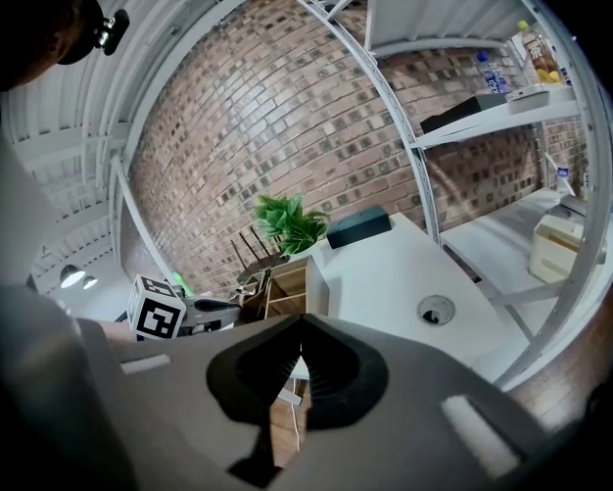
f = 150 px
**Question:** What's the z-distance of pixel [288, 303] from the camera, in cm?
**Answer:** About 28.3 cm.

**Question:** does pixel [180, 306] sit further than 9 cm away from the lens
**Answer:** Yes.

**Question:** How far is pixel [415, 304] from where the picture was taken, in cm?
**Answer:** 21.7 cm from the camera.

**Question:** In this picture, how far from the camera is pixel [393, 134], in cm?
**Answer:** It's roughly 45.2 cm from the lens.

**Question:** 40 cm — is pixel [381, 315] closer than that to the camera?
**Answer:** Yes.

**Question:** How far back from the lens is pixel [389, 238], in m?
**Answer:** 0.441 m.

